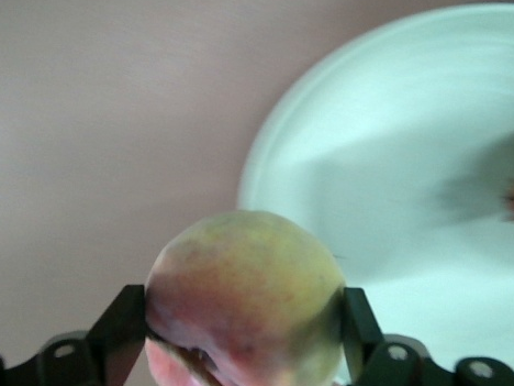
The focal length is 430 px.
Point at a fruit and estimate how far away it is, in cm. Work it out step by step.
Pixel: (244, 289)
Edge pixels: (146, 310), (339, 310)
Apparent span = 339 - 146 = 193 px
Actual span ~ 6.5 cm
Distance = focal length * actual span / apparent span = 430 * 6.5 / 193 = 14.5 cm
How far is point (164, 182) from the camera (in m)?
0.27
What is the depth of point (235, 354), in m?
0.13
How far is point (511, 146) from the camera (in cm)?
21.6
